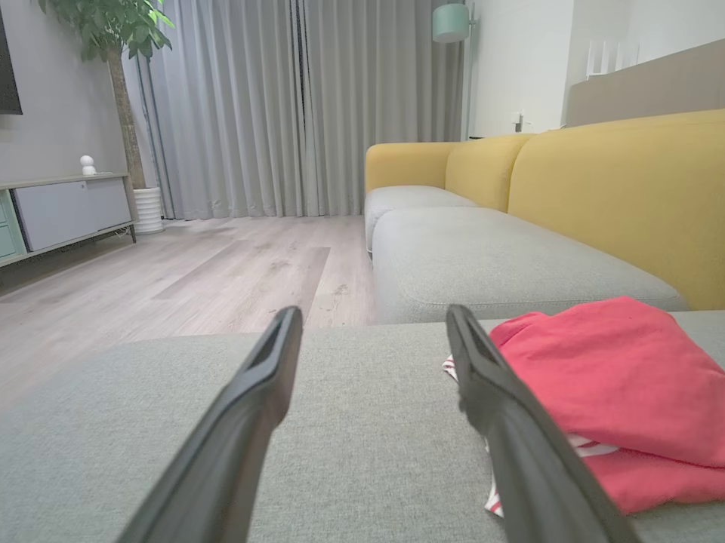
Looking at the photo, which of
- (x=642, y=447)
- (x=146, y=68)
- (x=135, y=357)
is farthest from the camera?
(x=146, y=68)

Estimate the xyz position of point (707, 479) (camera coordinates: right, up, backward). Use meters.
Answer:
(0.204, -0.123, -0.197)

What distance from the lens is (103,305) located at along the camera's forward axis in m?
1.560

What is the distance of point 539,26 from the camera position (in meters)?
1.907

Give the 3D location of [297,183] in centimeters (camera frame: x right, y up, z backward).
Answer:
(-63.3, 85.6, -364.6)

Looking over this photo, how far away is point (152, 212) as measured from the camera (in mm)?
2982

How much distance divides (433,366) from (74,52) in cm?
347.1

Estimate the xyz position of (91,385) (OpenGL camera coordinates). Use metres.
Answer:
(-0.276, -0.116, -0.369)

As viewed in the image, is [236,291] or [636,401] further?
[236,291]

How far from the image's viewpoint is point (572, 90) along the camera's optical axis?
1649mm

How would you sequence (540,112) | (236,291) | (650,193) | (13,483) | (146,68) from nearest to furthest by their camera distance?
(13,483), (650,193), (236,291), (540,112), (146,68)

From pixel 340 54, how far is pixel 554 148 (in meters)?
2.695

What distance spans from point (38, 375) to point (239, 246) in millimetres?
1562

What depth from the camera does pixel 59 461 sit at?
26.3cm

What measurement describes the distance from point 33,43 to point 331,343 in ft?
10.073

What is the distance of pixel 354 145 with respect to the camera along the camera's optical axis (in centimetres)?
354.4

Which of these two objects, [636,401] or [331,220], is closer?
[636,401]

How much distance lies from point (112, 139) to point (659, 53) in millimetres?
3521

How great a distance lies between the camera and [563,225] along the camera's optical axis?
3.809ft

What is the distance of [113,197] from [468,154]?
2.312m

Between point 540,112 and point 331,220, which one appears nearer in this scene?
point 540,112

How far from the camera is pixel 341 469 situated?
9.41 inches

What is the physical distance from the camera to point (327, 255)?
2.231 m
